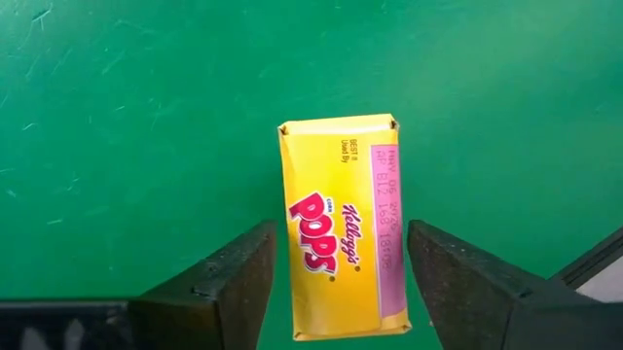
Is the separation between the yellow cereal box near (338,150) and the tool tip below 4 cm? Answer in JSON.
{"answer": true}
